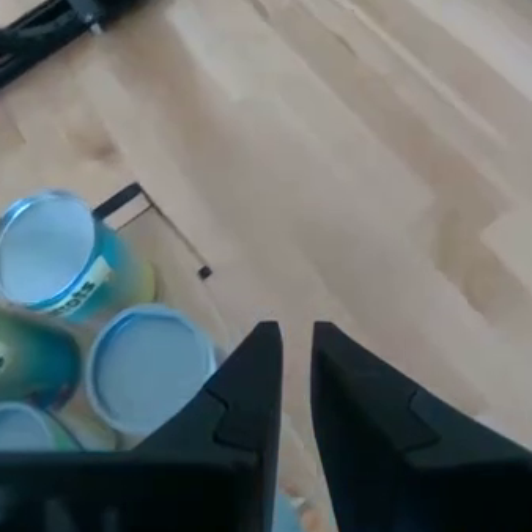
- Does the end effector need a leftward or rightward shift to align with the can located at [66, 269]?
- Left.
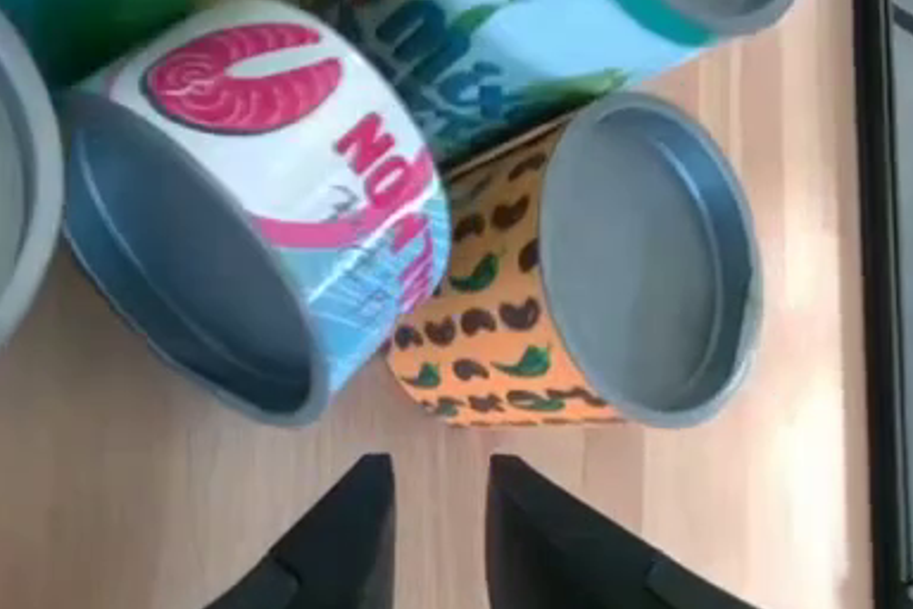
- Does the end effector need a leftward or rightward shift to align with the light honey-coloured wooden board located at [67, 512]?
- Left.
